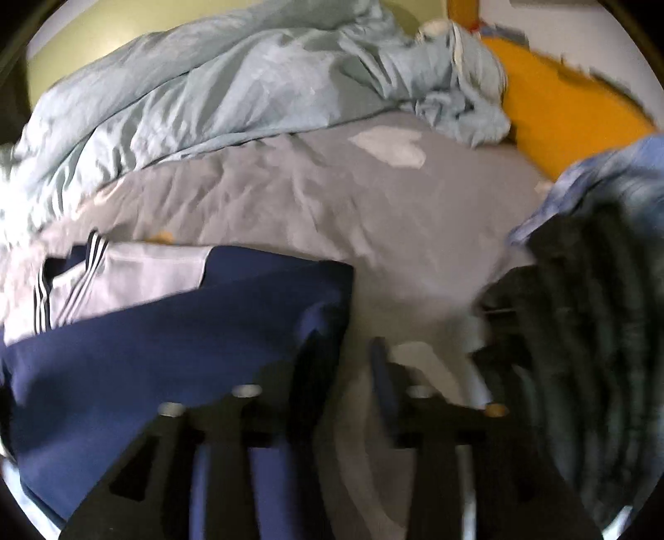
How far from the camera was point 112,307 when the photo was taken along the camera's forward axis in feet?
0.514

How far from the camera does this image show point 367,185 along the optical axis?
0.242 meters

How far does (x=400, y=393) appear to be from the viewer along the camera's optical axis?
0.080 meters

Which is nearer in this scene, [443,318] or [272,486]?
[272,486]

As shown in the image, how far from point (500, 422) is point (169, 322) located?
182mm

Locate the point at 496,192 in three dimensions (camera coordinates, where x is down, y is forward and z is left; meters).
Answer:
(-0.099, 0.242, -0.195)

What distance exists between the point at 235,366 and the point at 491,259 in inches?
7.80

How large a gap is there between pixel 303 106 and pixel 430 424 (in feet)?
1.292

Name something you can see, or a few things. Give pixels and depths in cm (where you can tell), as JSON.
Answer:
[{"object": "blue cloth", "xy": [601, 174]}, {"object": "jacket", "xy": [165, 332], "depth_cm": 13.7}, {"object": "dark knitted garment", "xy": [589, 332]}]

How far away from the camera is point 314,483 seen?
8.4cm

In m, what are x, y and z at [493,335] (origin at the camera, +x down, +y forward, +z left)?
(0.032, 0.118, -0.090)

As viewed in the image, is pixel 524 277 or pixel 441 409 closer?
pixel 441 409

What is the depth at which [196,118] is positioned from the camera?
280mm

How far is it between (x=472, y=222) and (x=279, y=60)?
34.2 cm

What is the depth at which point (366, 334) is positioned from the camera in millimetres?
145

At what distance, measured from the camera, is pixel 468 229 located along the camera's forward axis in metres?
0.200

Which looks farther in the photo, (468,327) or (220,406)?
(468,327)

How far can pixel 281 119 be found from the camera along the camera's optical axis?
0.322 m
